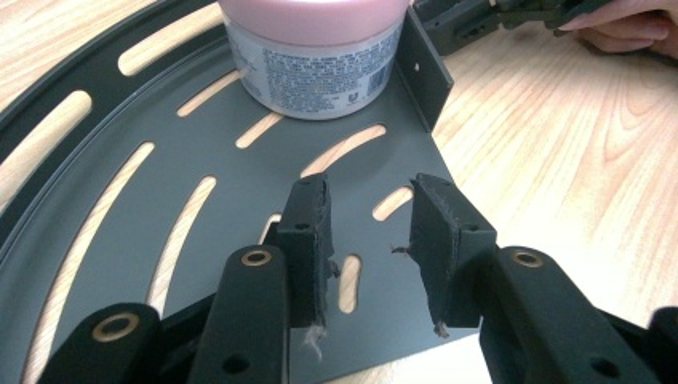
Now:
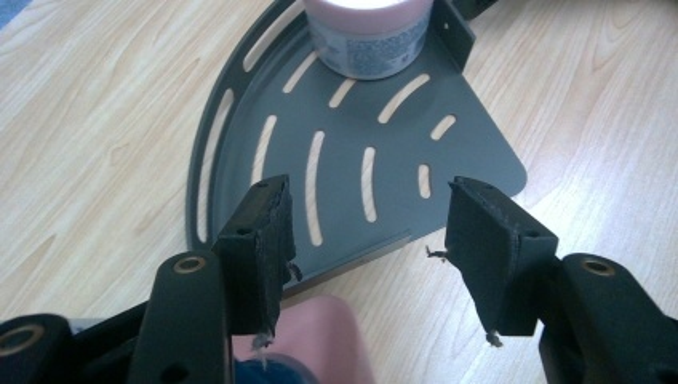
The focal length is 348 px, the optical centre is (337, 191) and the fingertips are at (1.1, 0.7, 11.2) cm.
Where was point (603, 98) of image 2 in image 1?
[619, 200]
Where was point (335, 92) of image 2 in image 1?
[249, 127]
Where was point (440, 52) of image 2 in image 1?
[405, 99]
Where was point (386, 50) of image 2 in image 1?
[322, 77]
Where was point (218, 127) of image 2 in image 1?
[46, 139]
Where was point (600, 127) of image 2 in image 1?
[616, 239]
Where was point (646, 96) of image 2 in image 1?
[676, 208]
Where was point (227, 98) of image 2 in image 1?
[78, 103]
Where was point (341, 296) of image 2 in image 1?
out of view
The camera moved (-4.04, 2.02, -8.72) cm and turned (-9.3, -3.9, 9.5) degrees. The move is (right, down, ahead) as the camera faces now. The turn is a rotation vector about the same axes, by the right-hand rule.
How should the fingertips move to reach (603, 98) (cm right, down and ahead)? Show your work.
In image 1: (619, 200)
Lens distortion: small
With the camera's turn undone = (619, 200) rotated by (9.3, 3.9, -9.5) degrees = (660, 89)
Shift in x = 660 − 603 = 57 px
Pixels from centre = 660 − 337 = 323 px
Depth = (focal length × move right − pixels from centre × move ahead) ÷ shift = (348 × (-4.04) − 323 × (-8.72)) ÷ 57 = (-1405.92 − (-2816.56)) ÷ 57 = 1410.64 ÷ 57 = 24.7 cm
Right of the camera ≈ 19.2 cm
Down from the camera ≈ -6.7 cm
From the fingertips = (right, down, depth) − fingertips = (19.2, -6.7, 24.7) − (1.1, 0.7, 11.2) = (18.1, -7.4, 13.5) cm
Is that point where the fingertips would close? no
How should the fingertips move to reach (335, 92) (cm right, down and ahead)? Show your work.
In image 1: (249, 127)
Lens distortion: small
With the camera's turn undone = (249, 127) rotated by (9.3, 3.9, -9.5) degrees = (256, 82)
Shift in x = 256 − 335 = -79 px
Pixels from centre = 256 − 337 = -81 px
Depth = (focal length × move right − pixels from centre × move ahead) ÷ shift = (348 × (-4.04) − (-81) × (-8.72)) ÷ (-79) = (-1405.92 − 706.32) ÷ (-79) = -2112.24 ÷ (-79) = 26.7 cm
Right of the camera = (x − centre x) × depth ÷ focal length = (335 − 337) × 26.7 ÷ 348 = -0.2 cm
Down from the camera = (y − centre y) × depth ÷ focal length = (92 − 191) × 26.7 ÷ 348 = -7.6 cm
From the fingertips = (right, down, depth) − fingertips = (-0.2, -7.6, 26.7) − (1.1, 0.7, 11.2) = (-1.3, -8.3, 15.5) cm
Is that point where the fingertips would close? no
